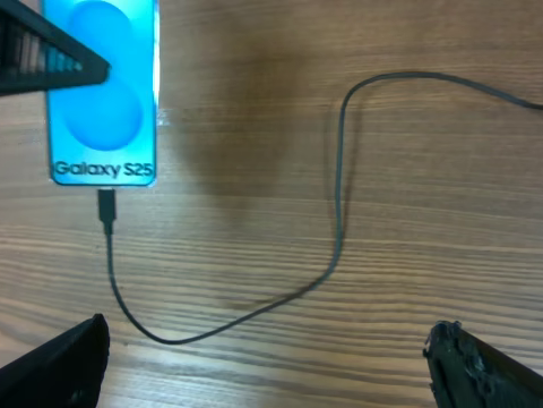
the phone at (100, 115) sideways distance from gripper ... left: 11.5 cm
the phone at (100, 115) vert. offset from the gripper axis, wrist cam ... up: 2.3 cm
gripper advance to level with the phone at (100, 115) ... 17.5 cm
